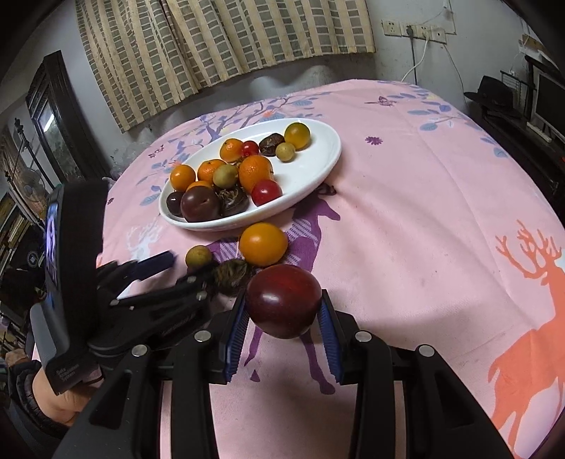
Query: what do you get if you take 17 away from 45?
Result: 45 minus 17 is 28.
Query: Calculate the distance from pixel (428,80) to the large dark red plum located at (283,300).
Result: 119.4cm.
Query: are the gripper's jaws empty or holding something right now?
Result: holding a round fruit
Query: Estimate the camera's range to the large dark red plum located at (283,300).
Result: 9.8cm.
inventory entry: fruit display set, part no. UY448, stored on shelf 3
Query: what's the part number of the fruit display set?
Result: the part number is UY448.
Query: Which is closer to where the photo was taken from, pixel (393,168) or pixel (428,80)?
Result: Pixel (393,168).
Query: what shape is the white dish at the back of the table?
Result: the white dish is oval.
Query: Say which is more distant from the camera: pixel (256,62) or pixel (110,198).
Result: Pixel (256,62).
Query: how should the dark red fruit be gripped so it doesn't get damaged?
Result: gently, with light even pressure
